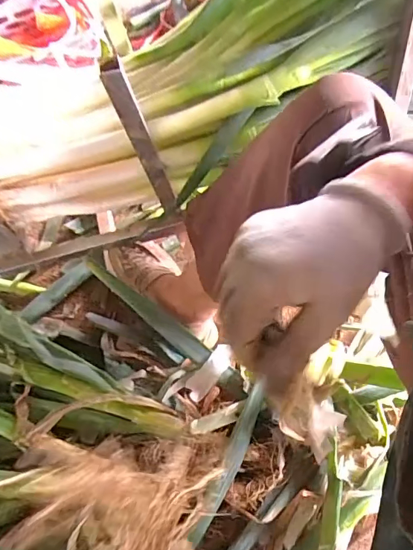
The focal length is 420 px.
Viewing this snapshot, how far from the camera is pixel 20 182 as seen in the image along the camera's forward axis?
2.247 feet

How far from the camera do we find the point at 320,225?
23.3 cm

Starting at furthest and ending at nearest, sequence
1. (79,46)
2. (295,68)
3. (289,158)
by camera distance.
1. (79,46)
2. (295,68)
3. (289,158)

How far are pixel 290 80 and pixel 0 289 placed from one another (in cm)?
67.7

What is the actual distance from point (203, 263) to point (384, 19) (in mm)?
378

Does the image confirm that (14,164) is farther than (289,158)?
Yes

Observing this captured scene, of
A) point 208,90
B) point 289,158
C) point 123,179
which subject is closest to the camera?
point 289,158

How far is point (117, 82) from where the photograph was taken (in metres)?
0.525

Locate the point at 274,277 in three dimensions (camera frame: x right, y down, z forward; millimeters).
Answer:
(41, 3, 228)

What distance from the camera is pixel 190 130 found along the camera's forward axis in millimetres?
629

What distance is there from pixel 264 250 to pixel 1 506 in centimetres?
65.9

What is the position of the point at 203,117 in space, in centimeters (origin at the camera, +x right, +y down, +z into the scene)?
(1.2, -20.0, 61.2)

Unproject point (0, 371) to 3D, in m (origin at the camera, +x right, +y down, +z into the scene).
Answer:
(-0.319, 0.174, 0.786)

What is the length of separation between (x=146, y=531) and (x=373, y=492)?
0.393m

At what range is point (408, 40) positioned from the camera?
50.9 centimetres

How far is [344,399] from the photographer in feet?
1.973

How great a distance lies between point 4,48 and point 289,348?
45.26 inches

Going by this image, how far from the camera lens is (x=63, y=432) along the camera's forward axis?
0.706 metres

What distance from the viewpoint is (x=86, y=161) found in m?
0.670

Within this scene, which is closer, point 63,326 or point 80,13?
point 63,326

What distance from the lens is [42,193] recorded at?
69.3cm

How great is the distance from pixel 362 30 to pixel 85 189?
430 millimetres

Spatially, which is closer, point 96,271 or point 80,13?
point 96,271
